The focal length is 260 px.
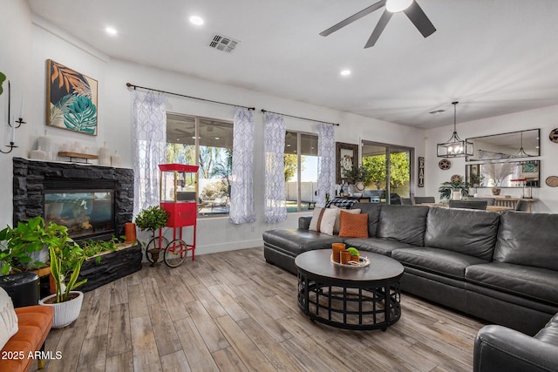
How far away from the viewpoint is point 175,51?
3.65 meters

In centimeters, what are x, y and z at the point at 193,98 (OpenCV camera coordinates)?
(-145, -149, 448)

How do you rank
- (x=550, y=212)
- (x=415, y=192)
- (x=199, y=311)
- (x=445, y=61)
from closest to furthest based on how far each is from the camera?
1. (x=199, y=311)
2. (x=445, y=61)
3. (x=550, y=212)
4. (x=415, y=192)

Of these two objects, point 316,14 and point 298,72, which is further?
point 298,72

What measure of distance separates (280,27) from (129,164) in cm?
286

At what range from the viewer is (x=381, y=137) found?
282 inches

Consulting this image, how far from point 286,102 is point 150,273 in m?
4.03

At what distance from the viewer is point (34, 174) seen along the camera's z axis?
267cm

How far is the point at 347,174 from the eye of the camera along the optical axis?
6.29 metres

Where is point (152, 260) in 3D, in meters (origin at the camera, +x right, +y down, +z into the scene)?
(-1.89, 1.10, 3.91)

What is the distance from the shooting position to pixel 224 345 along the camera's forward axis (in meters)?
1.91

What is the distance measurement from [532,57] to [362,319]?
14.0 feet

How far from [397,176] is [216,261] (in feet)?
19.3

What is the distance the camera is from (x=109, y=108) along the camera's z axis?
3.78 metres

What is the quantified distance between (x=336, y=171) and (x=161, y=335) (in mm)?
5035

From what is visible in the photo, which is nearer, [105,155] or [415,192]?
[105,155]

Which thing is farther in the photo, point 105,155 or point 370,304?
point 105,155

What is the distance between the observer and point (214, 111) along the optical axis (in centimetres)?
470

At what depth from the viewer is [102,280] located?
3.02m

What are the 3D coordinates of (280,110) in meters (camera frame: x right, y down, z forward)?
(0.03, -1.57, 5.45)

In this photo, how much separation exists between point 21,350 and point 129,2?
3038mm

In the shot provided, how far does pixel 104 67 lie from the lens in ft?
12.3

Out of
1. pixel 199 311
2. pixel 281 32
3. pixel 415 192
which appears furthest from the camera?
pixel 415 192
